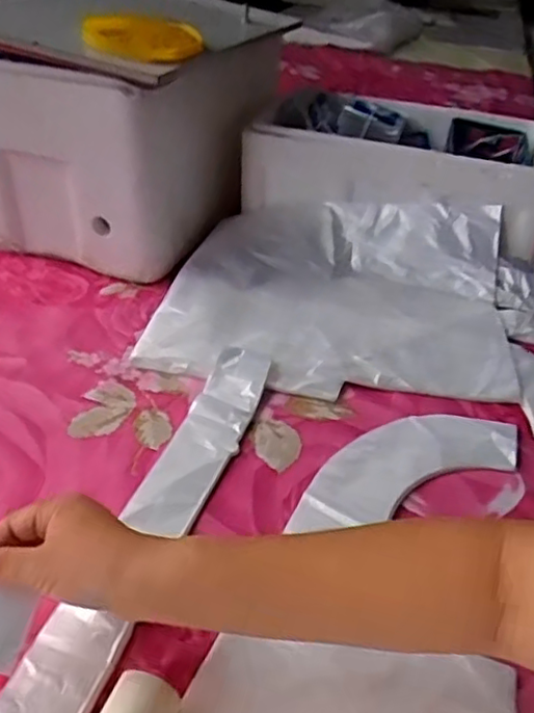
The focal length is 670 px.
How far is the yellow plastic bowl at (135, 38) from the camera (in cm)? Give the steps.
Edges: (81, 30), (204, 48)
Real size: about 14.1 cm
Size in the image = sqrt((204 - 81)^2 + (48 - 30)^2) = 124 px
Depth = focal length * real size / size in the image = 670 * 14.1 / 124 = 76.2 cm
